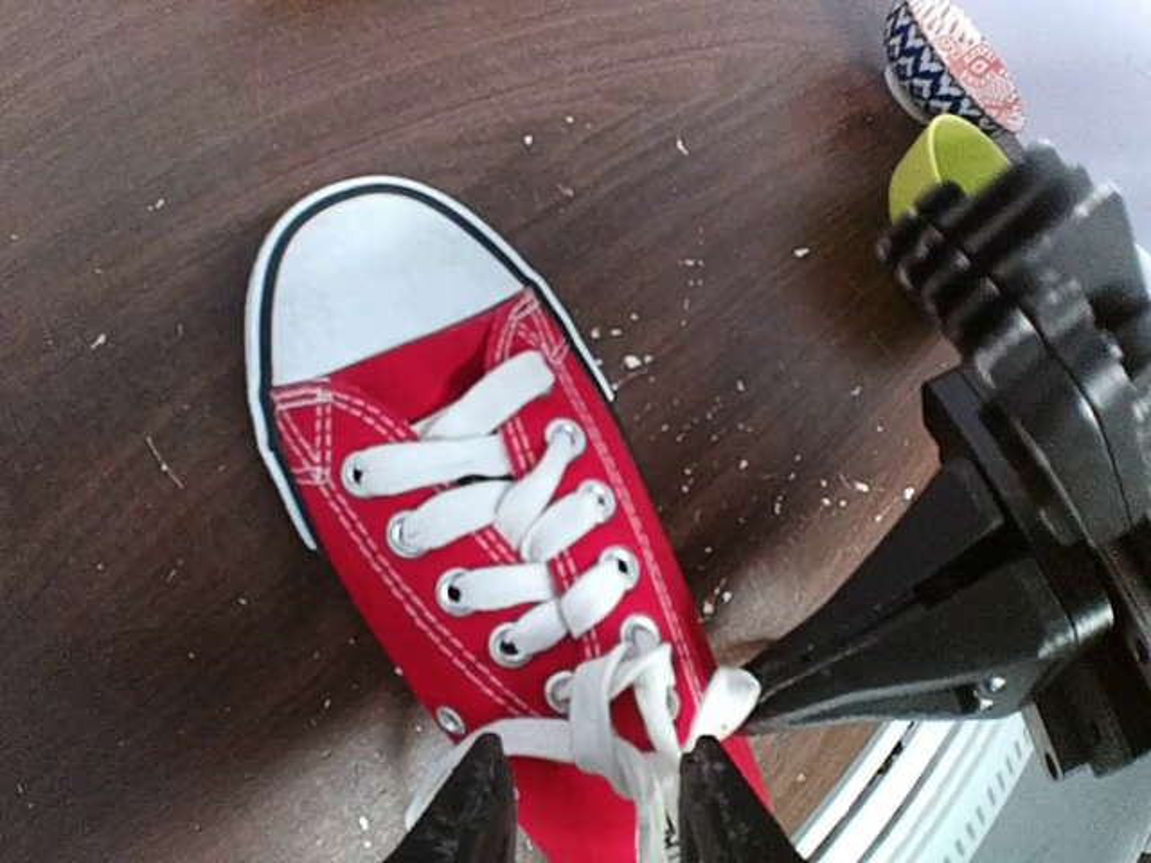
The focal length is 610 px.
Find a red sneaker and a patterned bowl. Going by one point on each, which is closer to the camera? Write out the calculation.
Red sneaker: at (441, 441), depth ≈ 12.7 cm
Patterned bowl: at (945, 71), depth ≈ 24.7 cm
Depths: 12.7 < 24.7
Answer: red sneaker
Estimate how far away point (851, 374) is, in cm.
24.2
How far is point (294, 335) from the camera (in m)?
0.122
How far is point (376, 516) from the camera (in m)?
0.122
